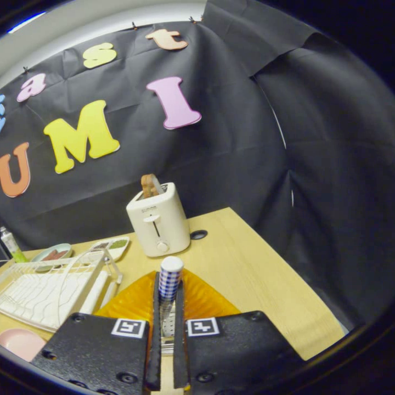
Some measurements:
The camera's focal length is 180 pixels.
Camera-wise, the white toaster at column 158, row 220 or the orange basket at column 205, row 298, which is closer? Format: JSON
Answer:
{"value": "orange basket"}
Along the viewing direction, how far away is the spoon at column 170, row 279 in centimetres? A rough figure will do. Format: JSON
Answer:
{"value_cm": 10}
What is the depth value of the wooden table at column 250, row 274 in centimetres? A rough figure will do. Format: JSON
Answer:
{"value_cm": 28}
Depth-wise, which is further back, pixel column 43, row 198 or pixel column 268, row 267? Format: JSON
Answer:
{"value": "pixel column 43, row 198"}
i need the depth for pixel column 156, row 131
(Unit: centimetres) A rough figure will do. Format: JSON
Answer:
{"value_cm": 67}
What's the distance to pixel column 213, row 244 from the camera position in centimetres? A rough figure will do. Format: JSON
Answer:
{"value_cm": 42}
